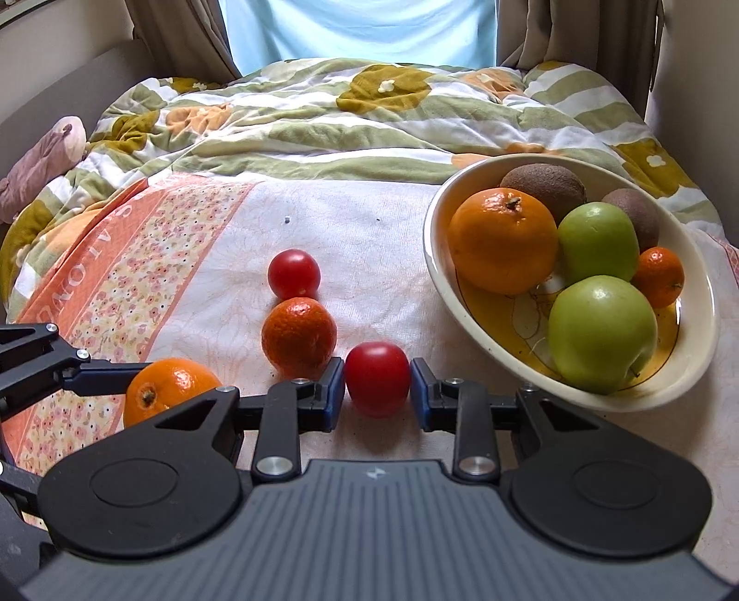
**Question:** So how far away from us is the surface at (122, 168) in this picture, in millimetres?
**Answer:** 755 millimetres

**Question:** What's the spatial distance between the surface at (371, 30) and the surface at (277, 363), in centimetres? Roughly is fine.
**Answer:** 144 centimetres

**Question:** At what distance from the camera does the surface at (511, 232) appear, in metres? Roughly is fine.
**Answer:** 0.16 metres

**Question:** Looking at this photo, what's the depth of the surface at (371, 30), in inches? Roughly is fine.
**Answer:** 44 inches

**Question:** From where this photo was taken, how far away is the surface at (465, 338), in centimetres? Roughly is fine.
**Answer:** 18 centimetres

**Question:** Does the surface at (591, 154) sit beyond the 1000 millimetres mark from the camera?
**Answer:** no

